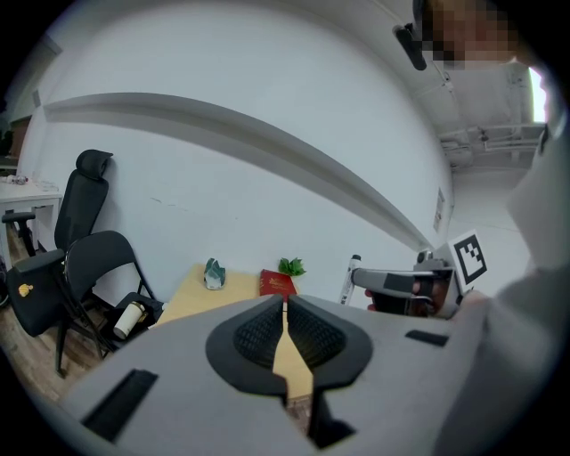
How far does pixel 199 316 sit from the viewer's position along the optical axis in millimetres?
63

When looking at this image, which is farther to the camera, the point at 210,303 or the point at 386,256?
the point at 386,256

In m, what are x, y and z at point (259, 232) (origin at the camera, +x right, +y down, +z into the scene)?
(-0.145, 0.020, 0.739)

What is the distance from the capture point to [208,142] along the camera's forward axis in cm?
57.5

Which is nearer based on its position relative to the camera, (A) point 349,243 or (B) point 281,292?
(B) point 281,292

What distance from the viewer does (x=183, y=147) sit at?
53.8 cm

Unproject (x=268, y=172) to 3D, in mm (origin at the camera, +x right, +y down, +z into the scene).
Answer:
(-93, -305, 693)

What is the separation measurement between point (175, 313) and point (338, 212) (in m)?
0.98

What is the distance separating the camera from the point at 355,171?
2.203ft

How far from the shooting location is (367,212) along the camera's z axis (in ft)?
3.09

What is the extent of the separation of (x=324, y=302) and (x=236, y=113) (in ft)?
2.36

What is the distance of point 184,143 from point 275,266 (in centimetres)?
86.8

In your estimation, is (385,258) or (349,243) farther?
(385,258)

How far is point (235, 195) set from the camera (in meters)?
0.67

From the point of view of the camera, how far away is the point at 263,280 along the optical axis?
2.195 ft

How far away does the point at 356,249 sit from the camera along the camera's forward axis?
97.7 cm

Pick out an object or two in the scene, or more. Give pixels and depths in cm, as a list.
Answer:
- marker (348,278): 17.6 cm

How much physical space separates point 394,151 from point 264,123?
0.96 m
